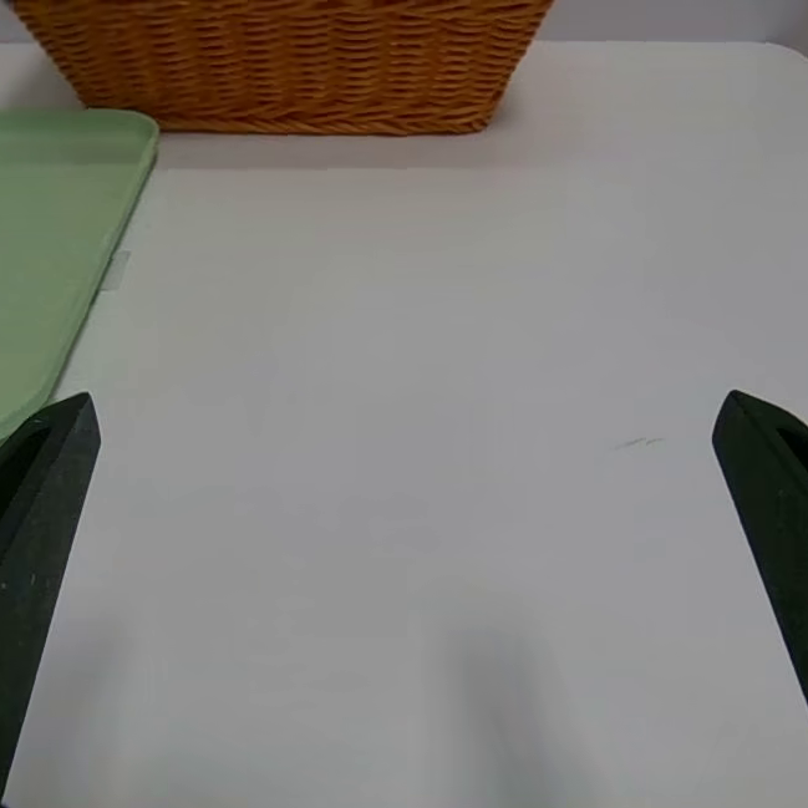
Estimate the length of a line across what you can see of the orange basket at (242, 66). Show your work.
Real size ≈ 23.7 cm
Opposite edges: (59, 67), (514, 67)
Size in pixels = 514 − 59 = 455 px
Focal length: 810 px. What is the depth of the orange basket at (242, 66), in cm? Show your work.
Distance from the camera = focal length × real size / size in pixels = 810 × 23.7 / 455 = 42.2 cm
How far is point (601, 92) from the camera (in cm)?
50.7
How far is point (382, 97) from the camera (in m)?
0.43
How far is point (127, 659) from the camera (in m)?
0.20
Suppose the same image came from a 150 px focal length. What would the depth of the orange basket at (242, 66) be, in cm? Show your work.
Distance from the camera = focal length × real size / size in pixels = 150 × 23.7 / 455 = 7.8 cm
